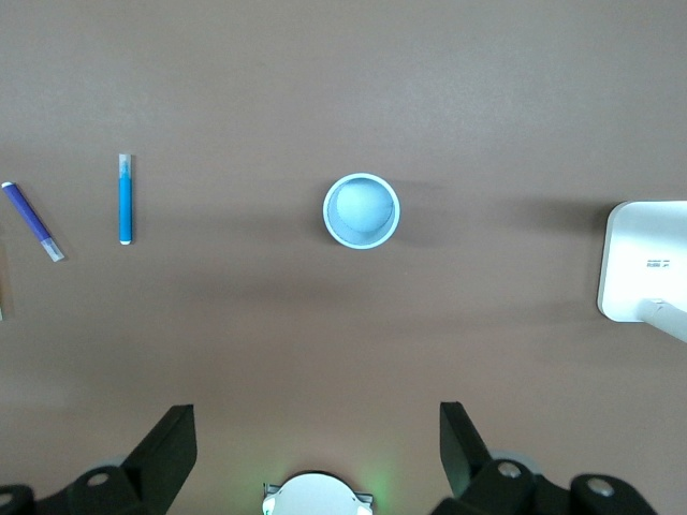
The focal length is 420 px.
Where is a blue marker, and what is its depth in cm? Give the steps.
Location: (125, 199)
Edges: (125, 155), (125, 244)
Span in the image = 244 - 155 = 89 px
Actual span ≈ 12.9 cm
Depth = focal length * actual span / span in the image = 420 * 12.9 / 89 = 60.9 cm
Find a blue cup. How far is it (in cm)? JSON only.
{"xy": [362, 211], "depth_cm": 57.5}
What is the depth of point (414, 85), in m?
0.539
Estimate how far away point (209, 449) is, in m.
0.704
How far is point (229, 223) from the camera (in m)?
0.604
